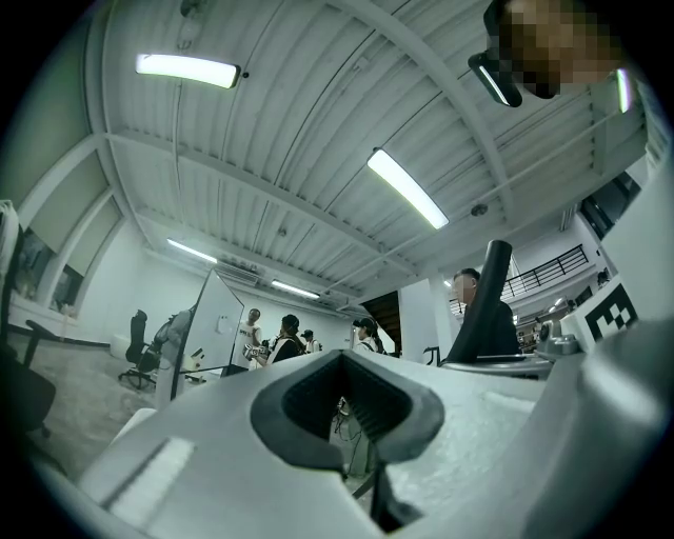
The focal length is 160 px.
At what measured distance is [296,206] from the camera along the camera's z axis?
5.703 feet

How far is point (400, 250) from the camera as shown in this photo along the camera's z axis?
8.364 feet

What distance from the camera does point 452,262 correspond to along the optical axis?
236.0 centimetres

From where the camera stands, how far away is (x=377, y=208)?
1910 mm

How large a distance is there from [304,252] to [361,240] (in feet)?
3.674

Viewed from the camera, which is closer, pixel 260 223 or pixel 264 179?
pixel 264 179

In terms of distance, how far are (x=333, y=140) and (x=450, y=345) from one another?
122.79 inches

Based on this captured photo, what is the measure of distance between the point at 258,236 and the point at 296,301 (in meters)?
2.157

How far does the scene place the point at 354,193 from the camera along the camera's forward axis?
5.716 feet

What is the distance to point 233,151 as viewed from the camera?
128.5cm

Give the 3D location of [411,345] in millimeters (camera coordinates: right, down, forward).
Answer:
(1372, 1434, 2689)

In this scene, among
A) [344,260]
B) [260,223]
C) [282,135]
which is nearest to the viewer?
[282,135]

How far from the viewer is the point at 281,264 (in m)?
3.141

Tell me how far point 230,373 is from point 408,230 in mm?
3311

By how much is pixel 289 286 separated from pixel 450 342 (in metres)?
3.175

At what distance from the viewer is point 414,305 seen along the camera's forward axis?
2.876 meters

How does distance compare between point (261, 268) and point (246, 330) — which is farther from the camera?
point (261, 268)

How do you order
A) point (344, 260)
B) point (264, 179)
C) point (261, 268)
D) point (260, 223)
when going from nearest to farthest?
1. point (264, 179)
2. point (260, 223)
3. point (344, 260)
4. point (261, 268)

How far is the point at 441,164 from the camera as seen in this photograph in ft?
4.245

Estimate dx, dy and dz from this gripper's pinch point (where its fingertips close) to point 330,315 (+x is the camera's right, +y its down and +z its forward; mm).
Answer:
(-266, 1322, 4609)

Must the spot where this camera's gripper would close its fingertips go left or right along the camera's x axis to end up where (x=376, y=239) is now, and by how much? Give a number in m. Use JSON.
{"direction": "right", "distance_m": 0.578}

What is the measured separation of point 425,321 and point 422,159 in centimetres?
256.1

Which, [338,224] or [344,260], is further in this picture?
[344,260]

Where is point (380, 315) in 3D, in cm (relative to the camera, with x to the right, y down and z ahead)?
(115.2, 123.9, 418.7)

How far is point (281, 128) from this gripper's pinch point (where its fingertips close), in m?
1.807

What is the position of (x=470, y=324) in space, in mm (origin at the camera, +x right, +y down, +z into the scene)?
(129, 54, 126)

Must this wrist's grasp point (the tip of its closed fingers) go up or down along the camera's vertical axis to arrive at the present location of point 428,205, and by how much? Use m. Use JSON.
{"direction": "up", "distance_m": 0.702}
